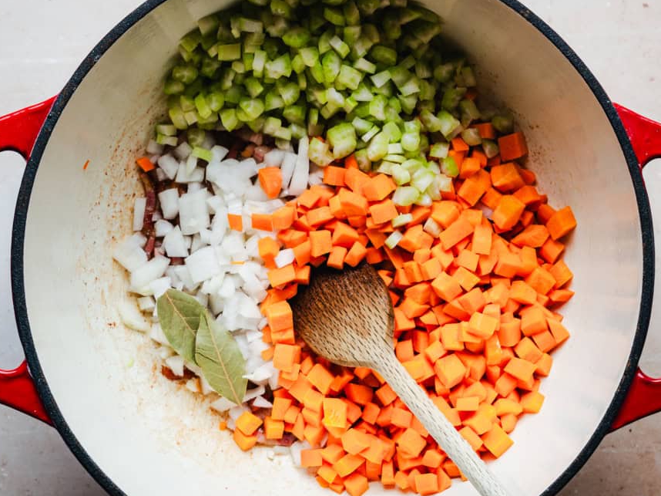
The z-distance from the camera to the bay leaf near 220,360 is 43.8 centimetres.
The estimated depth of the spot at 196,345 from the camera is 43.8 centimetres.
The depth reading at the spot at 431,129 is 44.1 centimetres.
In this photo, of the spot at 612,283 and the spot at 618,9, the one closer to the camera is the spot at 612,283.
